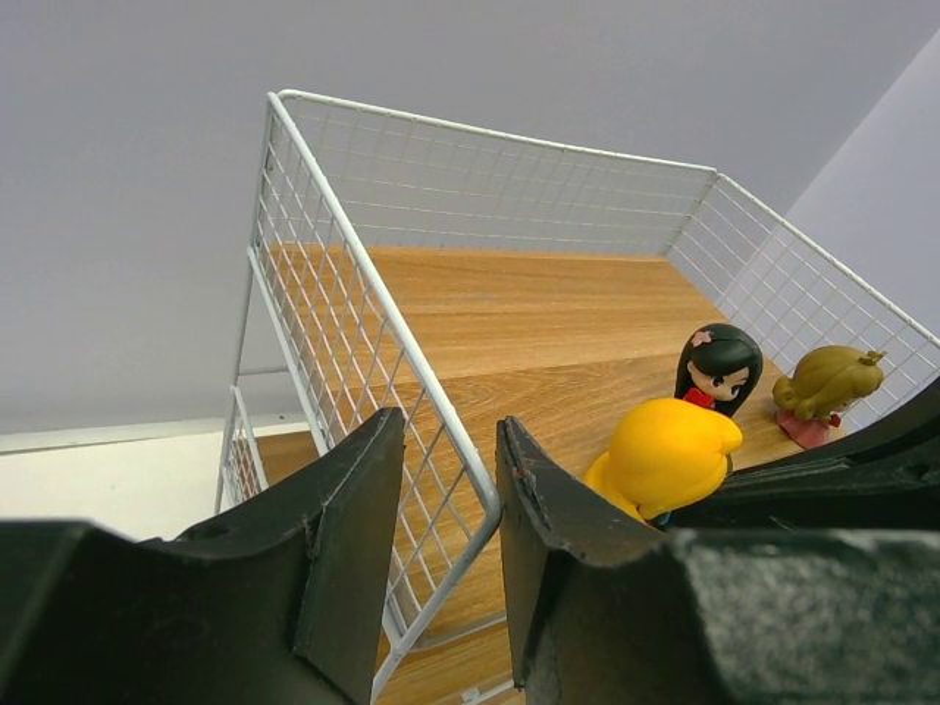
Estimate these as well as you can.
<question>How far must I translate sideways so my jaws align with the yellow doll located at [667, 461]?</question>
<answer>right: 7.1 cm</answer>
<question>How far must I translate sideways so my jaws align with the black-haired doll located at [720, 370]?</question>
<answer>right: 11.0 cm</answer>
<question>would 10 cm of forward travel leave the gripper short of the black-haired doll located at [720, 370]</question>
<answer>no</answer>
